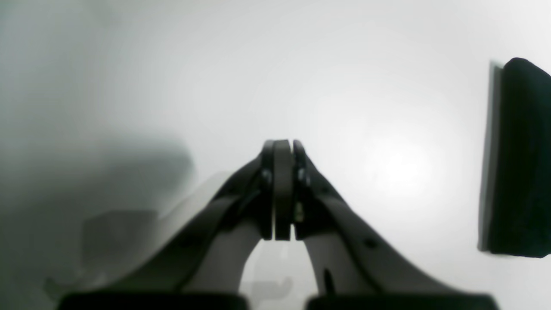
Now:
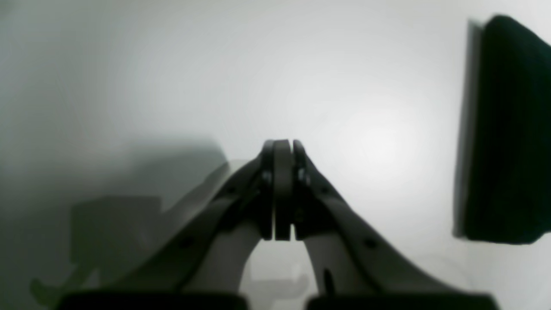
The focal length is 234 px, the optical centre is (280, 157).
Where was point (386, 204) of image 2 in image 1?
[416, 214]
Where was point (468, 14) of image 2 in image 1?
[490, 56]
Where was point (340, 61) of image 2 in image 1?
[380, 91]
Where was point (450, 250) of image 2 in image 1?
[474, 263]
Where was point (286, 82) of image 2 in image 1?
[335, 105]
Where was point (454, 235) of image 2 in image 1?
[479, 249]
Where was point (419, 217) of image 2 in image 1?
[446, 229]
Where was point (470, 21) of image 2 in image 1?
[492, 63]
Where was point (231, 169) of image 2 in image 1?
hidden
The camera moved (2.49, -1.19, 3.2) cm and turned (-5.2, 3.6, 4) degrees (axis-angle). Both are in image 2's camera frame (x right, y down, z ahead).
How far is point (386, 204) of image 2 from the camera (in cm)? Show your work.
In image 1: (416, 214)
Lens distortion: small
Without the rotation = (416, 214) rotated by (5.2, -3.6, -4) degrees = (398, 182)
Shift in y = 182 - 204 = -22 px
Pixels from centre = 182 - 157 = 25 px
Depth = (focal length * move down - pixels from centre * move ahead) / shift = (234 * (-1.19) - 25 * 3.2) / (-22) = (-278.46 - 80) / (-22) = -358.46 / (-22) = 16.3 cm
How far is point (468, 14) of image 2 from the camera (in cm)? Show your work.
In image 1: (490, 56)
Lens distortion: small
Without the rotation = (490, 56) rotated by (5.2, -3.6, -4) degrees = (466, 22)
Shift in y = 22 - 14 = 8 px, too small to triangulate
Depth by eye: about 16.8 cm
